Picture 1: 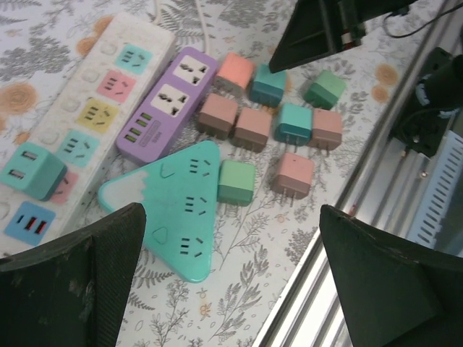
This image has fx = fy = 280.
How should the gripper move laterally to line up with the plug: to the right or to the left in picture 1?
left
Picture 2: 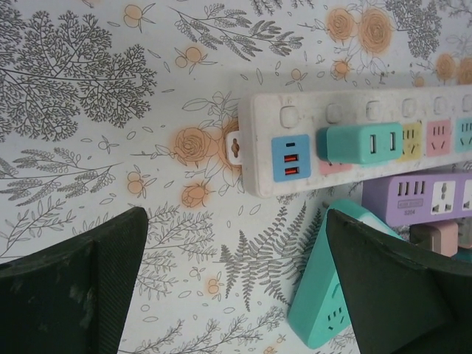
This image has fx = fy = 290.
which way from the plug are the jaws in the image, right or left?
left
